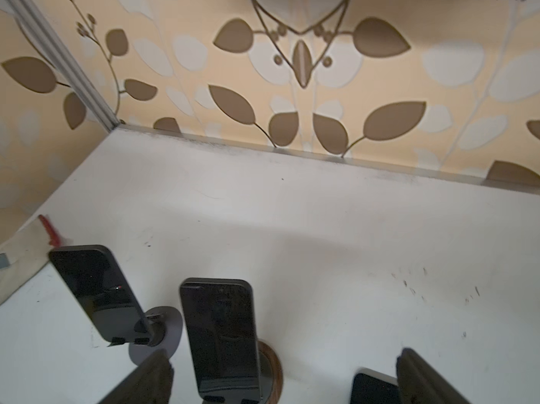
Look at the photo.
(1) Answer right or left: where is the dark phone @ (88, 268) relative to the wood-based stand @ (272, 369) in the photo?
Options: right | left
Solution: left
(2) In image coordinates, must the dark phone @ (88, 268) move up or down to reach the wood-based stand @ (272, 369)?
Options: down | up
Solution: down
